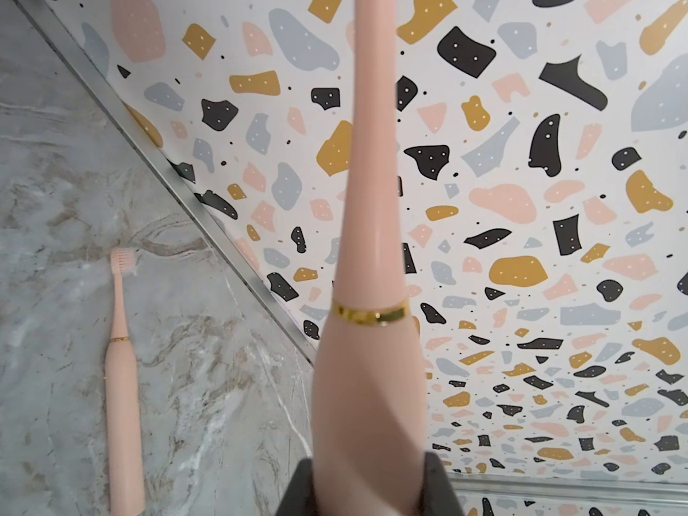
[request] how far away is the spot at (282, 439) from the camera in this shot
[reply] 20.8 inches
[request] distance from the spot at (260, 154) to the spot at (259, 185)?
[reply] 1.6 inches
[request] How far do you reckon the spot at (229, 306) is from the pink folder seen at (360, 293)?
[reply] This image doesn't seem to have a pink folder in it.
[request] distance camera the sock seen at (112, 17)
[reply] No sock in view, so I can't say.
